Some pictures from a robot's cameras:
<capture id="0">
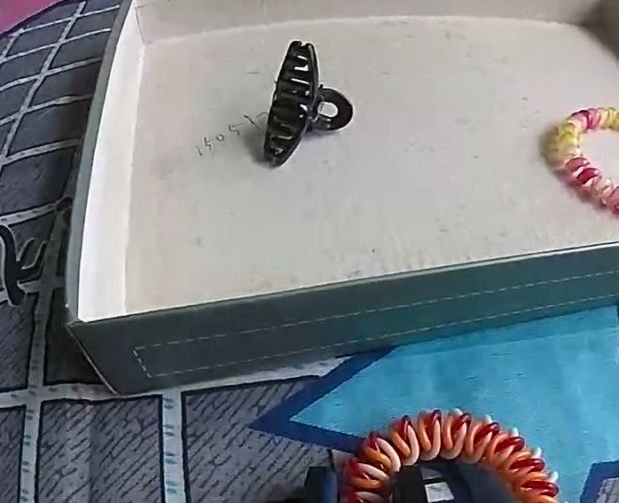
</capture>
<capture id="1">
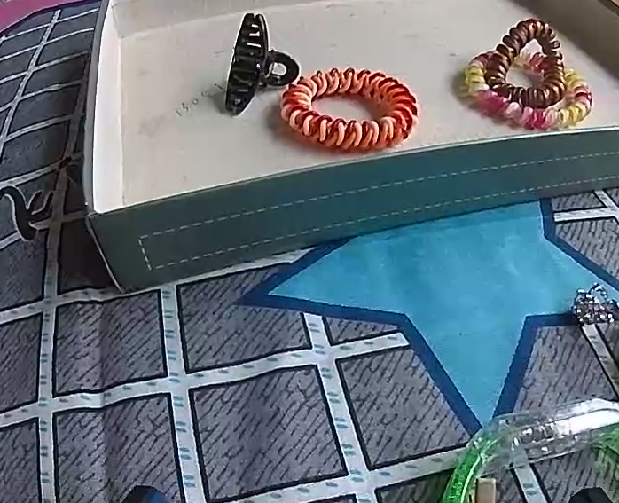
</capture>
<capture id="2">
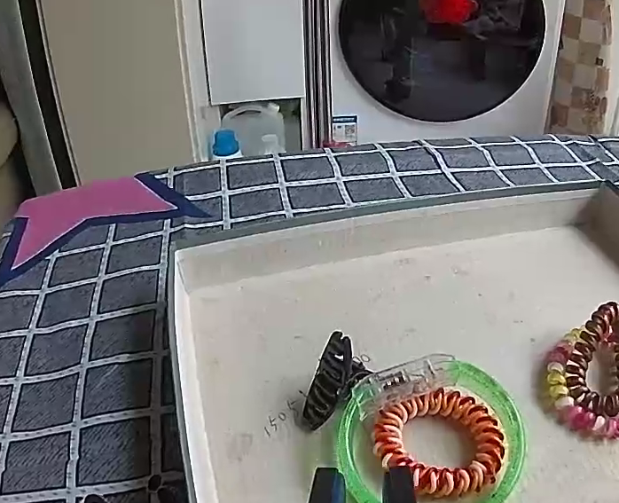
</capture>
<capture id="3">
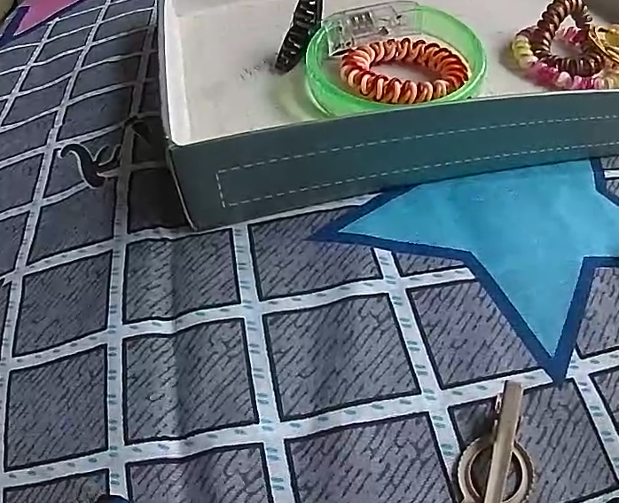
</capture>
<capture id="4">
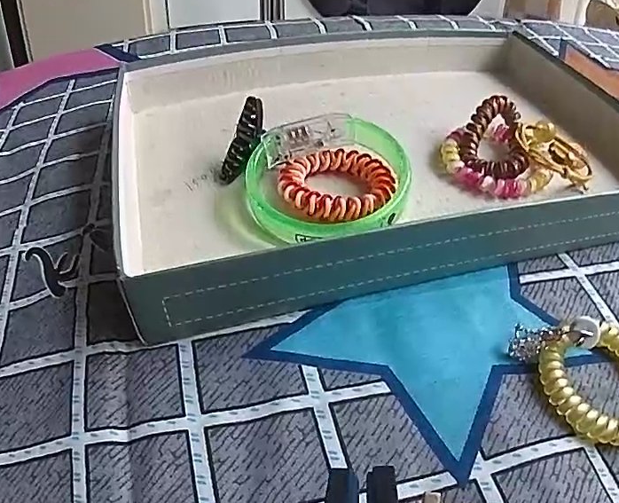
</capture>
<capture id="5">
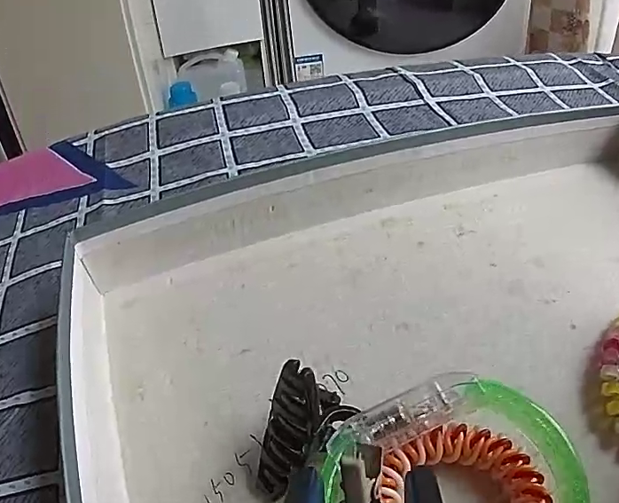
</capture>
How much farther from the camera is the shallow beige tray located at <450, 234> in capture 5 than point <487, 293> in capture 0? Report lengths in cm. 9.9cm
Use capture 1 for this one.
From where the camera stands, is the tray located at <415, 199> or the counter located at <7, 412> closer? the counter
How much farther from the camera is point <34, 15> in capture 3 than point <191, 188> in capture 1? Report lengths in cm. 17.9cm
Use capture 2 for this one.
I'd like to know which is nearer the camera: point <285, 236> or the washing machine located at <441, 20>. point <285, 236>
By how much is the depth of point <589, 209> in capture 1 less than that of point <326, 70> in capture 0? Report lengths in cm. 4.6cm
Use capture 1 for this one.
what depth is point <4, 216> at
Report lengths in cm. 20.9cm
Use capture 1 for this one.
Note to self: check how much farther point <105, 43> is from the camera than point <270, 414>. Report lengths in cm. 11.1cm
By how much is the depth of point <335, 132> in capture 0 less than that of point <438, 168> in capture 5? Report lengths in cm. 3.5cm
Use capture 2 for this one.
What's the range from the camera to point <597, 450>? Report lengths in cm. 20.6cm
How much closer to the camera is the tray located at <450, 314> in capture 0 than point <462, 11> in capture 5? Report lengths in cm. 101.0cm
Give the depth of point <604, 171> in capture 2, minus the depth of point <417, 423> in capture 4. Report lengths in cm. 24.9cm
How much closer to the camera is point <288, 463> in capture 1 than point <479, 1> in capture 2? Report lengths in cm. 101.7cm
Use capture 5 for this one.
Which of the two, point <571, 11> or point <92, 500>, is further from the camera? point <571, 11>
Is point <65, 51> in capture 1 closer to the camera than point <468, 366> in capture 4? nope
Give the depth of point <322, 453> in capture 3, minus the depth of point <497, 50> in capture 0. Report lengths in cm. -13.7cm
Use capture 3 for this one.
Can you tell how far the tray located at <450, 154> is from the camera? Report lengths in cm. 18.5cm
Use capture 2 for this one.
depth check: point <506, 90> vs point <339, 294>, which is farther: point <506, 90>
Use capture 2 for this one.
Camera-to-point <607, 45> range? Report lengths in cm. 126.2cm
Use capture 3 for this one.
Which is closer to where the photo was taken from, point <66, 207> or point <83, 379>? point <83, 379>
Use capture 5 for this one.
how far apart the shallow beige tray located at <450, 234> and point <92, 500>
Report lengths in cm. 17.5cm
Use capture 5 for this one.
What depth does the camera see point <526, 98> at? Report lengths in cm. 33.3cm
